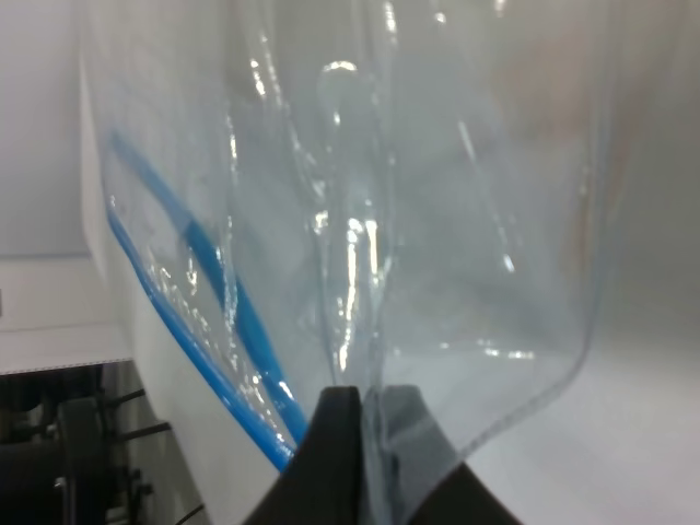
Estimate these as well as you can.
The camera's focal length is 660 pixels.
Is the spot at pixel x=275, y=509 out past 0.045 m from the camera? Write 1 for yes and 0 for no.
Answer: 1
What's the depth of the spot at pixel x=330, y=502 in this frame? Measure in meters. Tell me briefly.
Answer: Looking through the camera, the spot at pixel x=330, y=502 is about 0.080 m away.
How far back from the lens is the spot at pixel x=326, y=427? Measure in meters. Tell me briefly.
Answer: Along the camera's viewing axis, the spot at pixel x=326, y=427 is 0.098 m out.
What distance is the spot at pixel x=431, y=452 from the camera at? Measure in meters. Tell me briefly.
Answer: Measured from the camera, the spot at pixel x=431, y=452 is 0.093 m away.
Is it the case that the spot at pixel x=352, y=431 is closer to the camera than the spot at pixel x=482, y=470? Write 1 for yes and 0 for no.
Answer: 1
